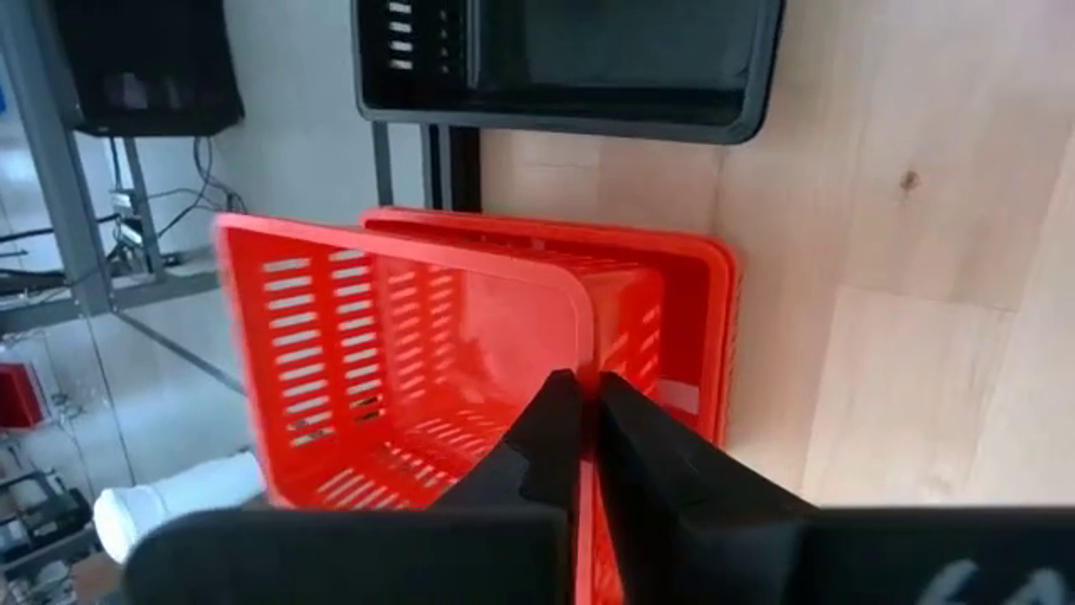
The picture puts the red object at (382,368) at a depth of 23.2 cm.
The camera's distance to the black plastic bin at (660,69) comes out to 19.2 cm.
